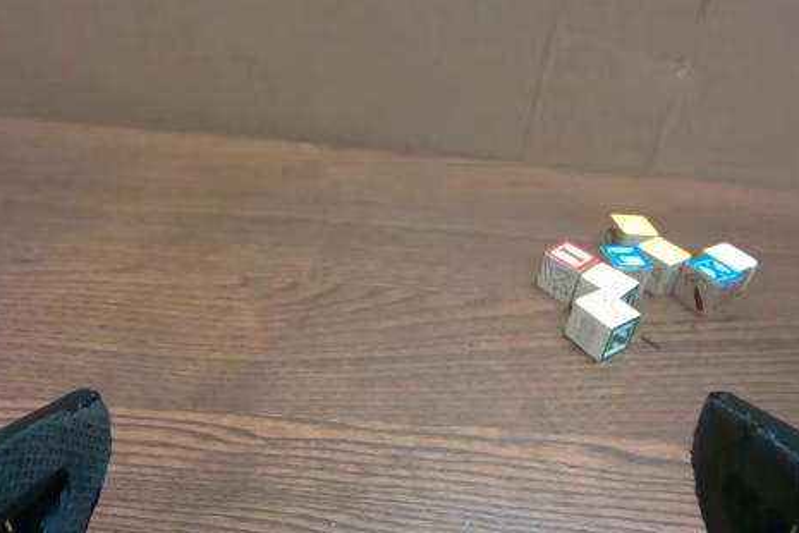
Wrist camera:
the pale whitish block at pixel <603, 320> left-right offset = 131 mm right
hand lateral shift for the pale cube at pixel <569, 260> = 127 mm right
